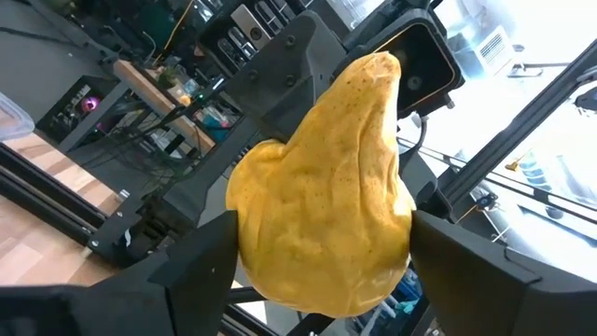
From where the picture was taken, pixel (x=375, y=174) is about 3.8 inches away.
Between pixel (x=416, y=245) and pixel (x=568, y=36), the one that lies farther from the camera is pixel (x=568, y=36).
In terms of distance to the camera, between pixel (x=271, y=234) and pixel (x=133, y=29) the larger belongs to pixel (x=133, y=29).
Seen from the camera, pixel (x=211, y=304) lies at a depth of 3.1 inches.
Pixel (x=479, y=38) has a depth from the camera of 103.8 inches.
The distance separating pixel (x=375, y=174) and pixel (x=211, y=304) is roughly 2.4 inches.
